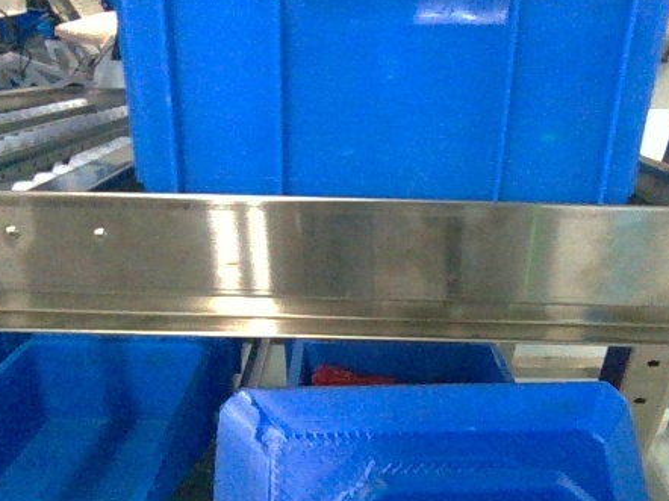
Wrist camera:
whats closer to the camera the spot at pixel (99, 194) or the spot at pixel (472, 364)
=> The spot at pixel (99, 194)
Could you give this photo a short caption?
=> Blue plastic bins around a metal rail
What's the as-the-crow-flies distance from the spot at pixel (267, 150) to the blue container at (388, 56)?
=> Approx. 0.092 m
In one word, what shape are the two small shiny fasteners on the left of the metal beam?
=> Round
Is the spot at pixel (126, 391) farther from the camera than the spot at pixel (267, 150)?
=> Yep
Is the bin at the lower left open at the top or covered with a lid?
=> It is open at the top, with no lid on it.
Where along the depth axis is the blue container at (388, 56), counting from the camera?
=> Approx. 0.365 m
